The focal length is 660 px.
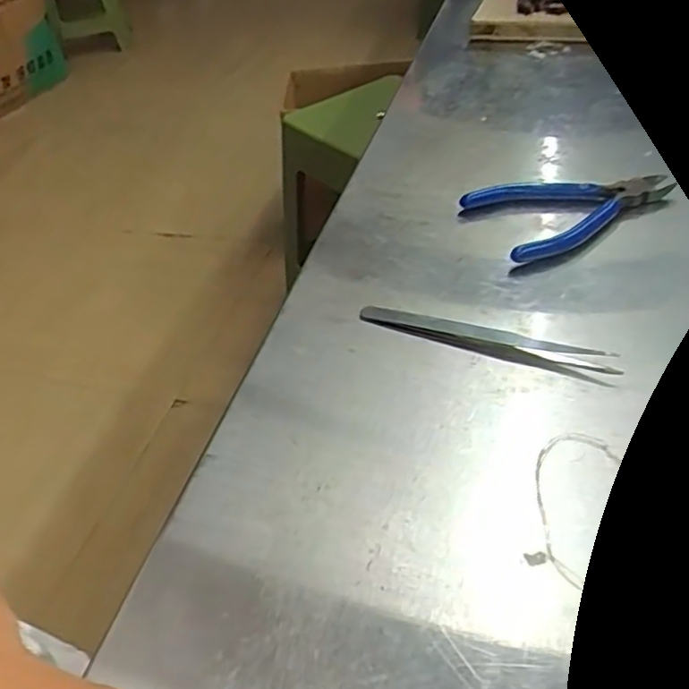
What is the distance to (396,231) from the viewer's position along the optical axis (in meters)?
0.416

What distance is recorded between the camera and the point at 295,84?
1.468 m

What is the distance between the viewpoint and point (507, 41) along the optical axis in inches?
25.13

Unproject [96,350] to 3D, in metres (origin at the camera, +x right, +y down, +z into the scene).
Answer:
(-0.556, 0.013, 1.484)

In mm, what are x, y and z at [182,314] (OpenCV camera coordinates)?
(-366, -68, 1501)

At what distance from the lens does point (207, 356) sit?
52.39 inches

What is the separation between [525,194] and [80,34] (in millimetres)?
2583

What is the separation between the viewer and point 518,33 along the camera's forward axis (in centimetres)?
63.5

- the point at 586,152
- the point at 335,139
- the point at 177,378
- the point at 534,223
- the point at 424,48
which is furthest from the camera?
the point at 177,378

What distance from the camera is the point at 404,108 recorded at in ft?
1.810

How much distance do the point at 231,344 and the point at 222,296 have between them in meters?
0.182

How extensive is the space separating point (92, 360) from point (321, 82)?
0.779m

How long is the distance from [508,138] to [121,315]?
127.2 centimetres

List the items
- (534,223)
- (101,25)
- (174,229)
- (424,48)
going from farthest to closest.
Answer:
(101,25) > (174,229) > (424,48) > (534,223)

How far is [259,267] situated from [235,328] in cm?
17.0

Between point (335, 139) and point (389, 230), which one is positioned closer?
point (389, 230)

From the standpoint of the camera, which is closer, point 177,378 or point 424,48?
point 424,48

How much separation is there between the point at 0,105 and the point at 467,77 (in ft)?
7.230

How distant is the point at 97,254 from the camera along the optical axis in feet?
5.913

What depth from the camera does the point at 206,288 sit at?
1515 millimetres

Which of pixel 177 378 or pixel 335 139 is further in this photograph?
pixel 177 378

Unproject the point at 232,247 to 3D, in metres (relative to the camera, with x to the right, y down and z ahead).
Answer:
(-0.273, -0.236, 1.609)

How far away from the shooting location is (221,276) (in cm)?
150.8
